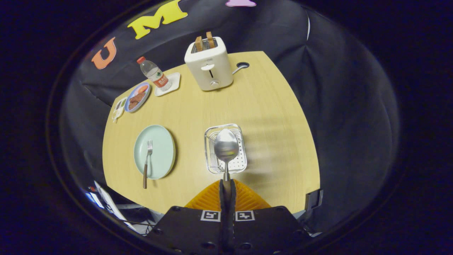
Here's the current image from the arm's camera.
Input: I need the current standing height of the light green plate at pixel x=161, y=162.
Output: approximately 1.7 cm
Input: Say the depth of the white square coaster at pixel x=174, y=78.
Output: approximately 44.9 cm
